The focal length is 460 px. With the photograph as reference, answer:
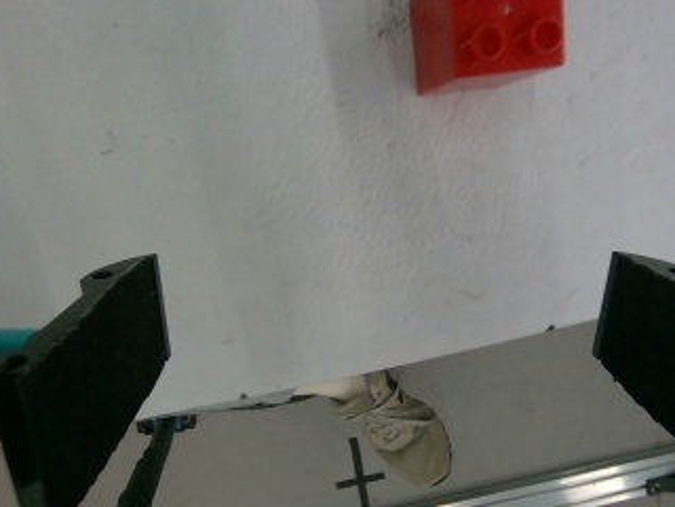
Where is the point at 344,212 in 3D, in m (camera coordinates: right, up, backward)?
(0.003, 0.015, -0.171)

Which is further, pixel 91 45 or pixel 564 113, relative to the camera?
pixel 564 113

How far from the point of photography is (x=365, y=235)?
6.87 inches

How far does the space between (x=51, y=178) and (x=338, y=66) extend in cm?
10.8

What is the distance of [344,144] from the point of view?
16.6 centimetres

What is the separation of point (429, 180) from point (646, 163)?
0.289 ft

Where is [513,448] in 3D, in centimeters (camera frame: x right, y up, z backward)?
(32.0, -35.5, -83.6)

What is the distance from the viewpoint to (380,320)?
0.599 ft

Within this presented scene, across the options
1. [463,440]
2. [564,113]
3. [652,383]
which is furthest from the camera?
[463,440]

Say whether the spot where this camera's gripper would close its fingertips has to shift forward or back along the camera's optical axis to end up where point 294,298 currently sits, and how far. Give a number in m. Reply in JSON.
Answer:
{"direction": "forward", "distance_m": 0.065}

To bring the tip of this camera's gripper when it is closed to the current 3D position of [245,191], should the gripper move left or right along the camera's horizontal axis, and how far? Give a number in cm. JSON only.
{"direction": "left", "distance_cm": 4.0}

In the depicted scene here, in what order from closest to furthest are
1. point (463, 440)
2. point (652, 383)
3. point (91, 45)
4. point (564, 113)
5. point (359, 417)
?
point (652, 383) → point (91, 45) → point (564, 113) → point (359, 417) → point (463, 440)

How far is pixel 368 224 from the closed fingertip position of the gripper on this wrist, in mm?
63

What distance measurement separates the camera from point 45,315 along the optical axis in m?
0.17

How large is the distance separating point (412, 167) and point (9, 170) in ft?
0.47

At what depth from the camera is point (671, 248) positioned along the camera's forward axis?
0.19m

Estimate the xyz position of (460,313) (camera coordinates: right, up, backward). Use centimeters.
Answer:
(5.0, -2.4, -18.6)

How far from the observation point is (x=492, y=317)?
188 millimetres

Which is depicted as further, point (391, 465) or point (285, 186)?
point (391, 465)

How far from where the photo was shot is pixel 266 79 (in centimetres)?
15.8

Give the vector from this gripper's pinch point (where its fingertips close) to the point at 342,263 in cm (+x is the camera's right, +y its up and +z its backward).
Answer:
(-0.5, 0.3, -6.3)

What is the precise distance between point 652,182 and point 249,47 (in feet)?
0.54

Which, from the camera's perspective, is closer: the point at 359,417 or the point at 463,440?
the point at 359,417

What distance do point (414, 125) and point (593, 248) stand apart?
90 millimetres

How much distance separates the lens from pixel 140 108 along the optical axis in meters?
0.16

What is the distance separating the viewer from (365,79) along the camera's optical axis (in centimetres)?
16.2
